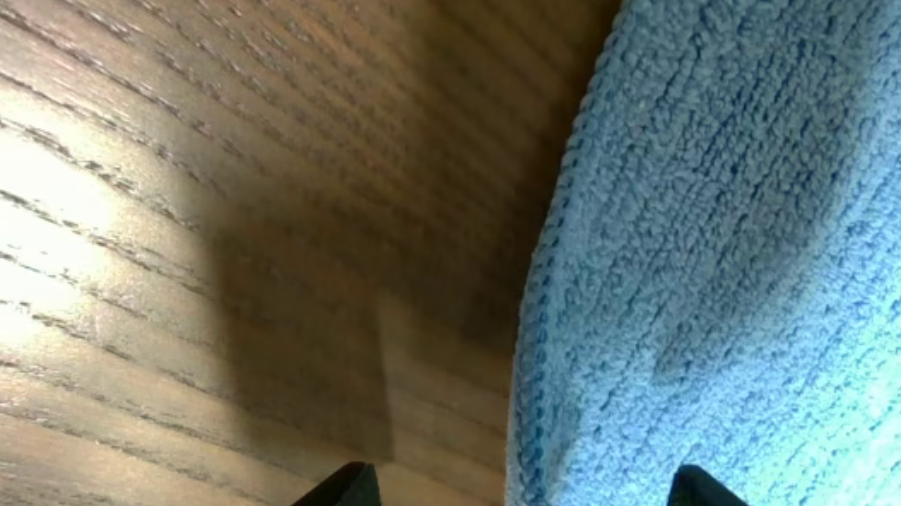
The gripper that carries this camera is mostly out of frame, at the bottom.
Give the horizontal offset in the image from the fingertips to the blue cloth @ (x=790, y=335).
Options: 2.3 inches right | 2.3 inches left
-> 2.3 inches right
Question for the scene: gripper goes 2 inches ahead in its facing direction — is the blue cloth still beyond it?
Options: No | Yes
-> No
